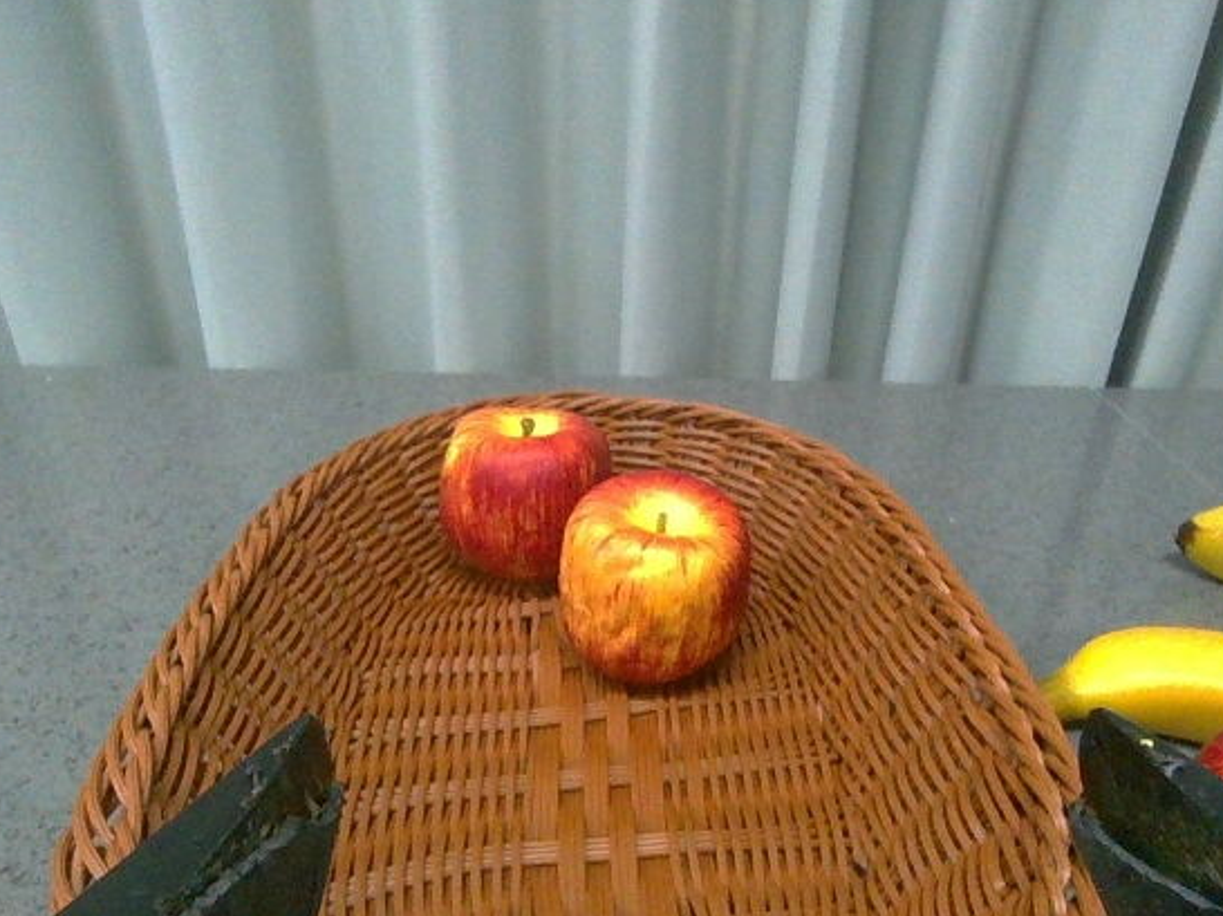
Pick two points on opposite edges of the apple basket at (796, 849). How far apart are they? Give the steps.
Actual span ≈ 24.0 cm
Edge pixels: (115, 726), (1060, 726)
Apparent span = 1060 − 115 = 945 px
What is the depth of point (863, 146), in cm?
59.0
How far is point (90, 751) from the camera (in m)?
0.308
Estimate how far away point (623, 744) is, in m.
0.300
